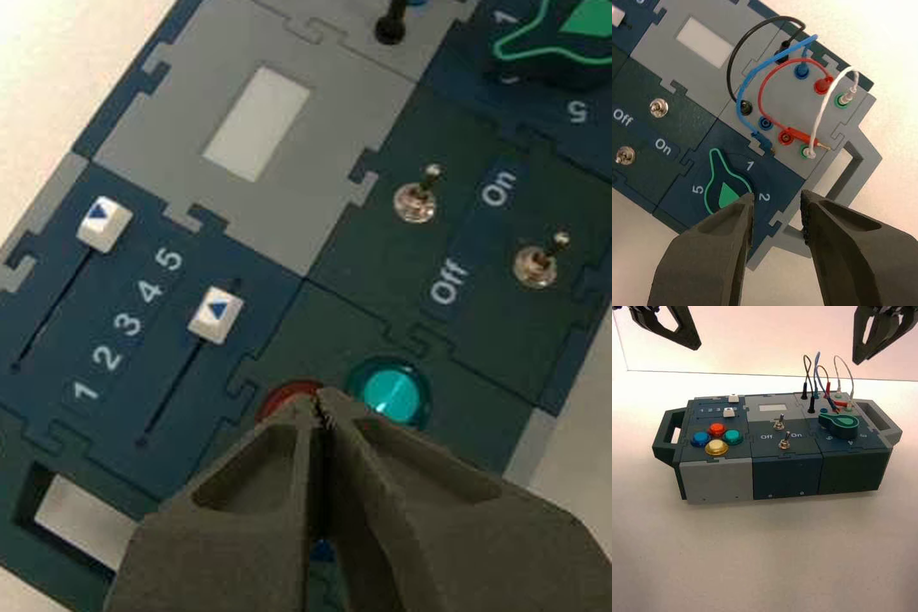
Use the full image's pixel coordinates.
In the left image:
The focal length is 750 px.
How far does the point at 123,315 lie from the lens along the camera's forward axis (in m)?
0.282

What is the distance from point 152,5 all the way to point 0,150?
119 millimetres

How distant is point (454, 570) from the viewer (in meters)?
0.076

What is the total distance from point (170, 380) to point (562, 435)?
0.670 feet

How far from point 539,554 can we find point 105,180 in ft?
0.832

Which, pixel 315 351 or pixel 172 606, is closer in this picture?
pixel 172 606

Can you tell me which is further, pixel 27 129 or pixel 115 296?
pixel 27 129

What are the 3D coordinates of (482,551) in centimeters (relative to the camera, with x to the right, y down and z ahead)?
(1.8, 2.6, 7.9)

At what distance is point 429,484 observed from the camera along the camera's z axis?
0.097m

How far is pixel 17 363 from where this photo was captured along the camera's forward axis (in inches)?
10.82

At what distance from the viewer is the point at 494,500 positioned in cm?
9.0

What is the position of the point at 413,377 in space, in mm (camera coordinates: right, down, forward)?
(40, 27, 280)

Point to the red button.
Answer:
(291, 398)

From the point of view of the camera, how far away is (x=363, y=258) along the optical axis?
29.5 cm

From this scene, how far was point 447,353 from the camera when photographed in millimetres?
289

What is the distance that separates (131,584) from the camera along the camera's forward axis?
2.83 inches

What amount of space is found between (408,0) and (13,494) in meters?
0.257

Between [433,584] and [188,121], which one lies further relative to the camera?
[188,121]
